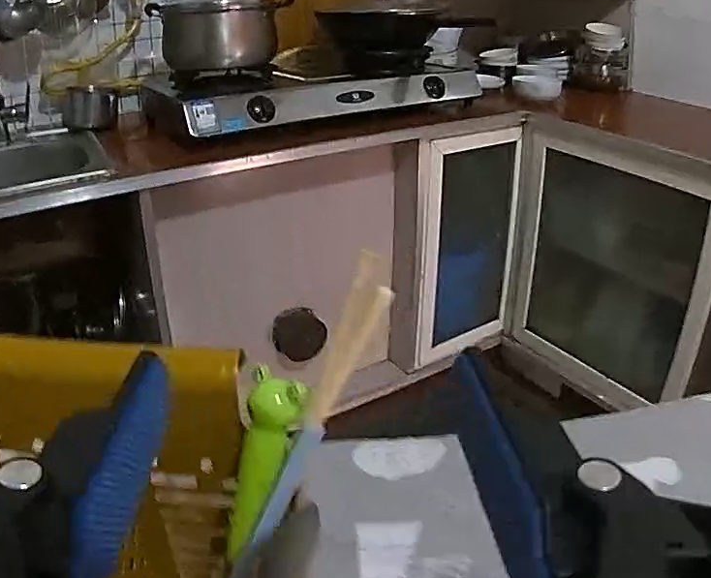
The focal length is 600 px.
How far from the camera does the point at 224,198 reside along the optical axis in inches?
41.57

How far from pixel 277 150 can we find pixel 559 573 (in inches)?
39.96

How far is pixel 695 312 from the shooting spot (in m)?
1.104

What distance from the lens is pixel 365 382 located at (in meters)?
1.455

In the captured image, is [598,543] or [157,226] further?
[157,226]

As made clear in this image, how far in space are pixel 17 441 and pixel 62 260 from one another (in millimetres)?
868

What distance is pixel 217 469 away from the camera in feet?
0.726

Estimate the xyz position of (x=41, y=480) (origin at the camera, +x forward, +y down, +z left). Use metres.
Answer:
(0.076, 0.030, 0.045)

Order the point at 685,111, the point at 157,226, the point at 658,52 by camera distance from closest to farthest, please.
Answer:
the point at 157,226
the point at 685,111
the point at 658,52

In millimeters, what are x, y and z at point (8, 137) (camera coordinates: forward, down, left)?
(1140, -319, 775)

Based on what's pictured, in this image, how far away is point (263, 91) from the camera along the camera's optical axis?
107.7 centimetres

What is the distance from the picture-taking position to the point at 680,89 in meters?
1.511

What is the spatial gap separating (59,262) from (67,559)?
1.043 m

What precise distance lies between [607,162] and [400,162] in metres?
0.459

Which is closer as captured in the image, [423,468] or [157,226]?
[423,468]

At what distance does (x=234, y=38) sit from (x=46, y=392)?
3.393 ft

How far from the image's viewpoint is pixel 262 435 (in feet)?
0.658

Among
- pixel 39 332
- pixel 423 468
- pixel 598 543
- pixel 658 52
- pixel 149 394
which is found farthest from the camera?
pixel 658 52

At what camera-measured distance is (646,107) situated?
1.424 m

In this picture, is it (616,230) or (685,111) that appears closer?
(616,230)

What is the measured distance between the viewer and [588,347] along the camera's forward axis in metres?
1.432

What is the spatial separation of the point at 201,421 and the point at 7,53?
4.301ft

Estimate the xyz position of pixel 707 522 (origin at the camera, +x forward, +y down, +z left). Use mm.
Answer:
(74, 37, -53)
